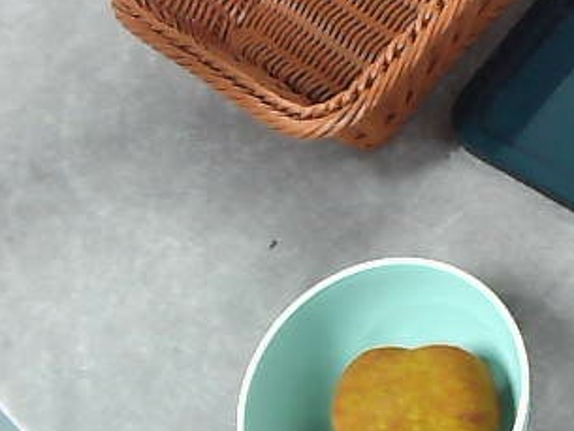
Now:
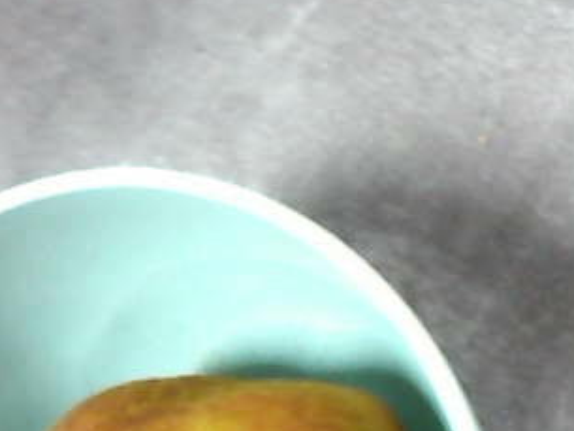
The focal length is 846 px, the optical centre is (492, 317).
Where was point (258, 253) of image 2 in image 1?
[437, 298]
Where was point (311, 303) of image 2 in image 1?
[452, 325]
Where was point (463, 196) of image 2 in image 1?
[517, 296]
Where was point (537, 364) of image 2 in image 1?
[543, 366]
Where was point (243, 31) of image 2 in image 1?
[425, 224]
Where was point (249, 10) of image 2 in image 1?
[428, 216]
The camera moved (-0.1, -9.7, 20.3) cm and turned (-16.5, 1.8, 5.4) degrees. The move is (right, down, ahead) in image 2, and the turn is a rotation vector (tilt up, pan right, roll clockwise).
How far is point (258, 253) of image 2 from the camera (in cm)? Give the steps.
Match in image 1: (437, 298)
Lens distortion: small
Corrected for the turn = (437, 298) rotated by (16.5, -1.8, -5.4) degrees = (393, 53)
Parallax in y = 53 − 253 = -200 px
Pixels from centre = 53 − 317 = -264 px
Depth = (focal length × move down − pixels from centre × move ahead) / parallax = (846 × (-9.7) − (-264) × 20.3) / (-200) = (-8206.2 − (-5359.2)) / (-200) = -2847 / (-200) = 14.2 cm
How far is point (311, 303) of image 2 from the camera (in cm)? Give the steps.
Match in image 1: (452, 325)
Lens distortion: small
Corrected for the turn = (452, 325) rotated by (16.5, -1.8, -5.4) degrees = (412, 80)
Parallax in y = 80 − 303 = -223 px
Pixels from centre = 80 − 317 = -237 px
Depth = (focal length × move down − pixels from centre × move ahead) / parallax = (846 × (-9.7) − (-237) × 20.3) / (-223) = (-8206.2 − (-4811.1)) / (-223) = -3395.1 / (-223) = 15.2 cm
